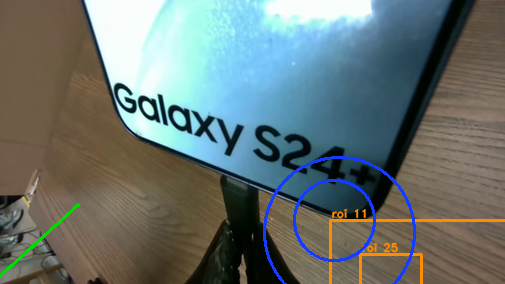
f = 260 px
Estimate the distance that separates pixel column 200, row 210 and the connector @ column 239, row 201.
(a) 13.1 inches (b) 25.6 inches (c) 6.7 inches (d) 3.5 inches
a
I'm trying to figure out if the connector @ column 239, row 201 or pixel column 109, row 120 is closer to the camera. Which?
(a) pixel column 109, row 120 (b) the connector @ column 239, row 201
b
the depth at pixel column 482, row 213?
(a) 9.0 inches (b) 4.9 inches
a
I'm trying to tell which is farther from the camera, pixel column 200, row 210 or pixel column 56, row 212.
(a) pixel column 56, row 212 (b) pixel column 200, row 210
a
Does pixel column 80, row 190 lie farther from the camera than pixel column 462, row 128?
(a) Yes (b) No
a
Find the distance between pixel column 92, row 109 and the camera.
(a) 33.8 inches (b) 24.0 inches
b
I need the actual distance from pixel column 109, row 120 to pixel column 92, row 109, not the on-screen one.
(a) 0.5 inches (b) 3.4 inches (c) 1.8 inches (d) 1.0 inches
b
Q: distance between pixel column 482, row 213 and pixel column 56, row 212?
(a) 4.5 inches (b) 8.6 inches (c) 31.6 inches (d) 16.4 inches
c
